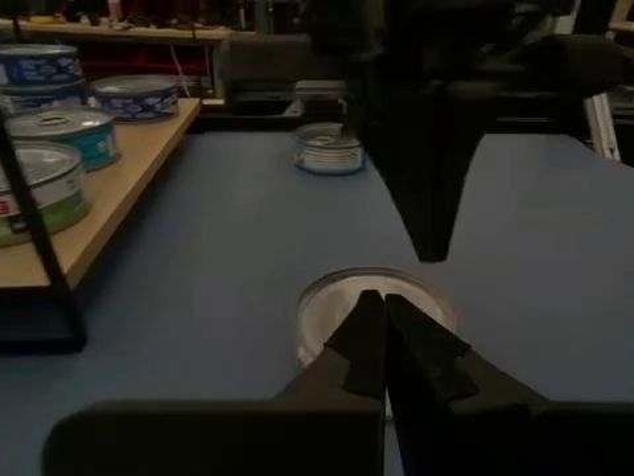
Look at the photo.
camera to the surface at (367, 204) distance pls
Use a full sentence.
The z-distance from the camera to the surface at (367, 204) is 0.399 meters.

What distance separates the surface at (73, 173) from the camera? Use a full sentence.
The range from the camera to the surface at (73, 173) is 0.267 meters.

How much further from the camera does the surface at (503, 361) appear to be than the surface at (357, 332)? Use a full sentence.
The surface at (503, 361) sits deeper in the scene than the surface at (357, 332), by 0.152 meters.

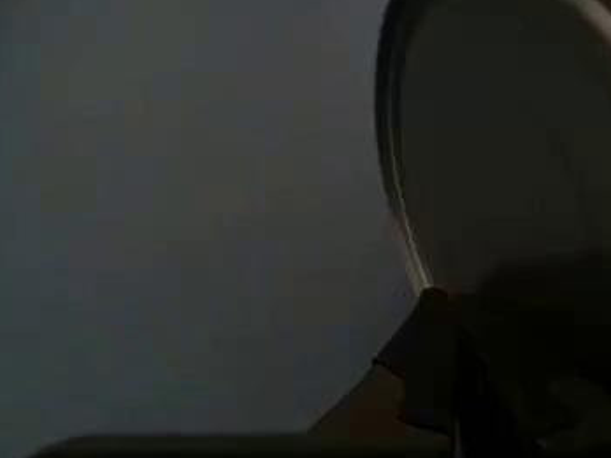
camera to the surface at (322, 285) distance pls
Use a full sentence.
The z-distance from the camera to the surface at (322, 285) is 0.133 meters.

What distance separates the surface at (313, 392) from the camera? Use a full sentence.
The range from the camera to the surface at (313, 392) is 0.114 meters.

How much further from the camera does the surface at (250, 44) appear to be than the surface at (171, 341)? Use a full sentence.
The surface at (250, 44) sits deeper in the scene than the surface at (171, 341), by 0.074 meters.

